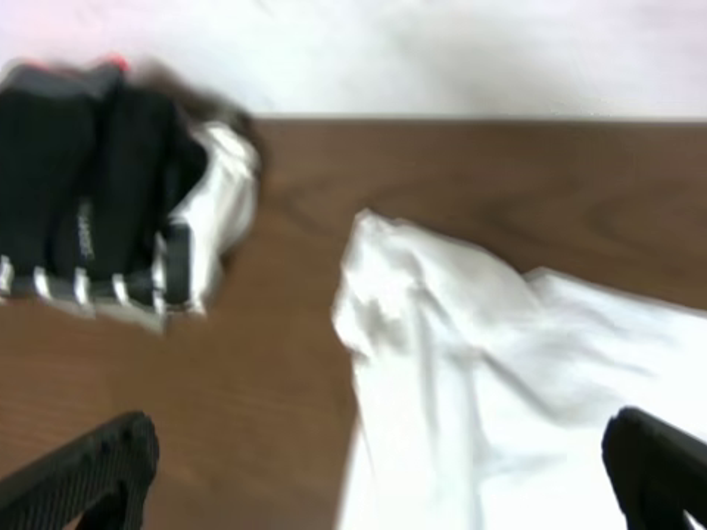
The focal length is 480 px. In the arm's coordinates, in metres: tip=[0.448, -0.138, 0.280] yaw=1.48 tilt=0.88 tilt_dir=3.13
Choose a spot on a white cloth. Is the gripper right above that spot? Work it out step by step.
White cloth: pixel (504, 358)
Going straight down, the gripper lands at: (414, 465)
Error right in the picture: about 0.070 m
Error up in the picture: about 0.078 m
Picture right, in the arm's axes = (cos(yaw), sin(yaw)) = (cos(1.48), sin(1.48)) = (0.091, 0.996)
Picture up, in the arm's axes = (-sin(yaw), cos(yaw)) = (-0.996, 0.091)
Move = error right * picture right + error up * picture up = 0.070 * (0.091, 0.996) + 0.078 * (-0.996, 0.091) = (-0.071, 0.077) m
Target = tip + move = (0.448, -0.138) + (-0.071, 0.077) = (0.377, -0.061) m
Distance to move = sqrt((-0.071)^2 + 0.077^2) = 0.105 m
Lined up (within 0.02 m)? 0.105 >= 0.02, so no
